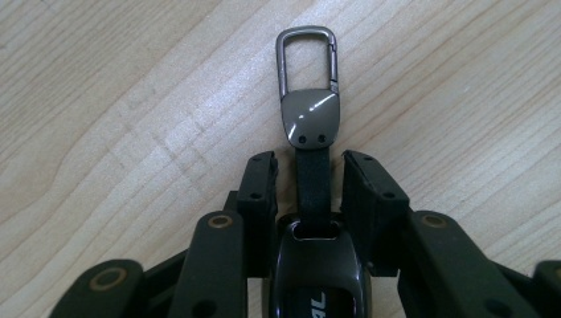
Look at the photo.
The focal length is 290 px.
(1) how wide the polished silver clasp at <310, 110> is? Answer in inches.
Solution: 0.8
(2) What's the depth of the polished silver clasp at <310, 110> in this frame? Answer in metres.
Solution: 0.086
